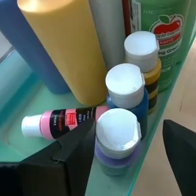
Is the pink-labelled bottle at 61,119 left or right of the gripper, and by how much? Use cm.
I'd say 6.5 cm left.
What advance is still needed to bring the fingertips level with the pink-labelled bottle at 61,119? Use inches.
Approximately 2.7 in.
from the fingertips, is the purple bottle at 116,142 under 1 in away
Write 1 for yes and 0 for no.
1
